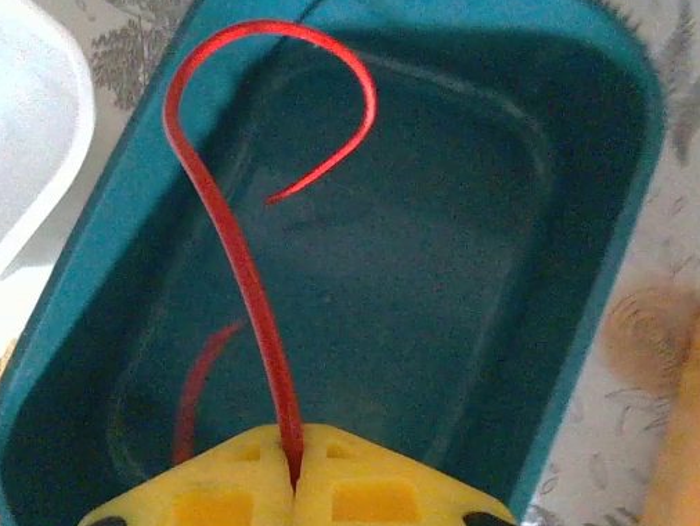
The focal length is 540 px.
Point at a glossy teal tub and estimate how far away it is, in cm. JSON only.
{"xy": [440, 273], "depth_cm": 22.5}
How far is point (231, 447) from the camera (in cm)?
8.1
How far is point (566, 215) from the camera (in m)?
0.202
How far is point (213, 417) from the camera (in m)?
0.229
